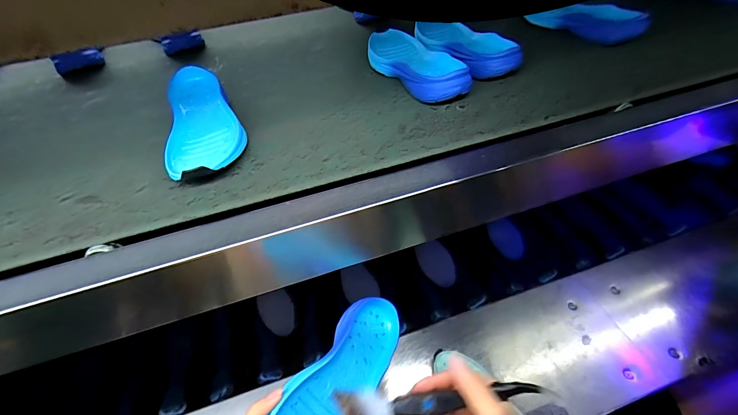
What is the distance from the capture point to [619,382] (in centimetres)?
60.3

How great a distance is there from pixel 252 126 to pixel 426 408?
40.4 cm

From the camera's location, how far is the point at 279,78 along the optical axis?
579mm

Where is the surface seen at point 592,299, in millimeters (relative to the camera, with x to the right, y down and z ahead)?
(485, 201, 720)

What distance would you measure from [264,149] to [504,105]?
33.6cm

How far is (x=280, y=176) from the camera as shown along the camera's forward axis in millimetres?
395

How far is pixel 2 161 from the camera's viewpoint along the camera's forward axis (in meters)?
0.47

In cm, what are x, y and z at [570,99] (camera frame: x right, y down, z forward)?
(28.1, -15.0, 46.0)

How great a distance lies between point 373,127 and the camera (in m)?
0.45

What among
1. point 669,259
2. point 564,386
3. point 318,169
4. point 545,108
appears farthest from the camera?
point 669,259

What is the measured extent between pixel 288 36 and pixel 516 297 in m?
0.73

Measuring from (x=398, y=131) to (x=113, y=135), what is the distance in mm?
418

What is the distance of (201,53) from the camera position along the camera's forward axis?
66.9cm

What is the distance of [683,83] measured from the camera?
468mm

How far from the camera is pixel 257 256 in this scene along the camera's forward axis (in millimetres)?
680

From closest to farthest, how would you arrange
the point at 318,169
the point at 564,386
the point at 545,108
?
the point at 318,169 < the point at 545,108 < the point at 564,386

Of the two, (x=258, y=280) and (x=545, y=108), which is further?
(x=258, y=280)

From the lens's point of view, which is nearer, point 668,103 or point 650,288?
point 668,103

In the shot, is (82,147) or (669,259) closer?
(82,147)

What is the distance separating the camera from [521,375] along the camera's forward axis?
60.9cm

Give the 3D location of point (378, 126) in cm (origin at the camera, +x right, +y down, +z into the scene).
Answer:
(1.3, -11.2, 45.3)

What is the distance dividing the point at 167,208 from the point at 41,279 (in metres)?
0.12

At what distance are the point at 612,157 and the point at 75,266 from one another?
87.2 cm
